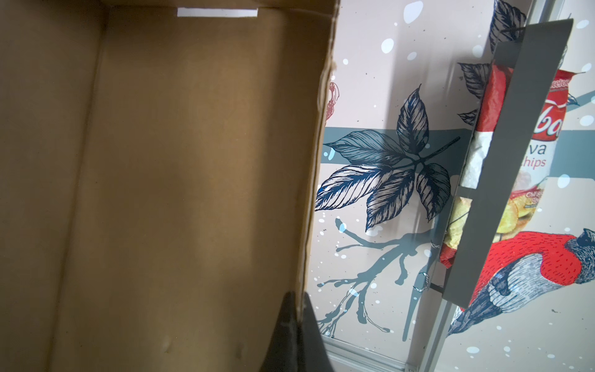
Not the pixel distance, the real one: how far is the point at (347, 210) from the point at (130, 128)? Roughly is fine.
Approximately 0.49 m.
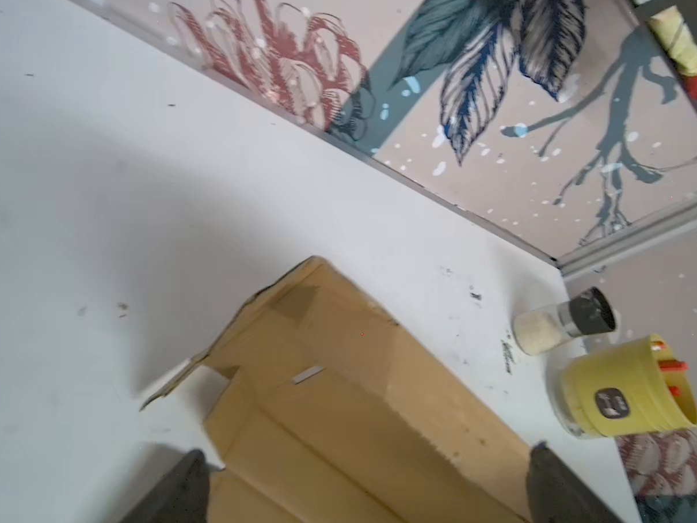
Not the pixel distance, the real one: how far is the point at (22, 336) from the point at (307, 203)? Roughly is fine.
Approximately 0.27 m.
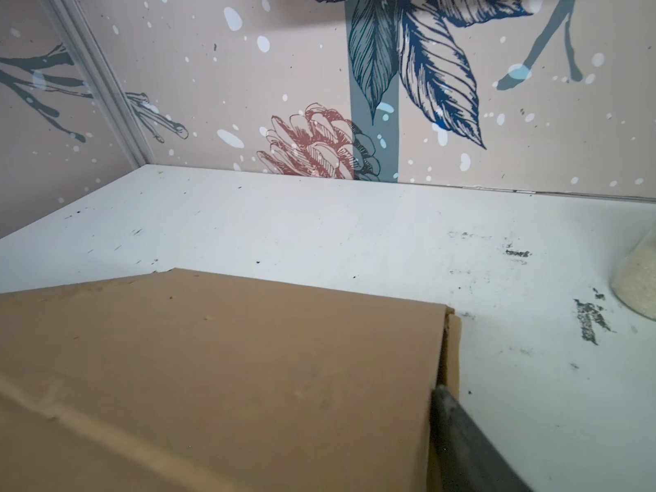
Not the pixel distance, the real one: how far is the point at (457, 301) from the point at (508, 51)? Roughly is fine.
Approximately 0.34 m.
